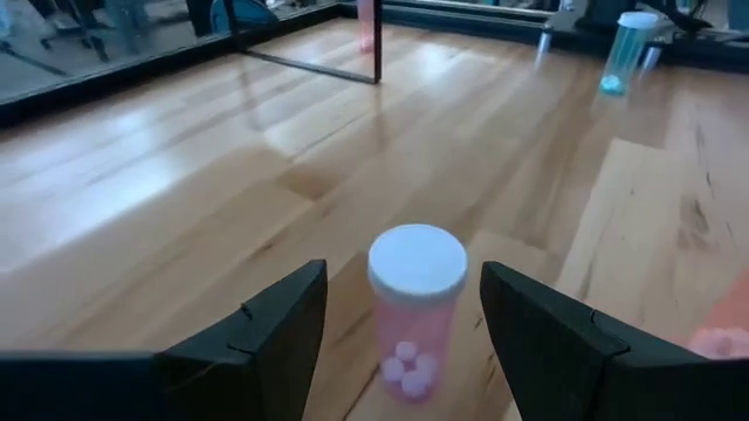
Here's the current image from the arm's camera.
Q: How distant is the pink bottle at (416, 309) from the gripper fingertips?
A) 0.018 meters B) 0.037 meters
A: A)
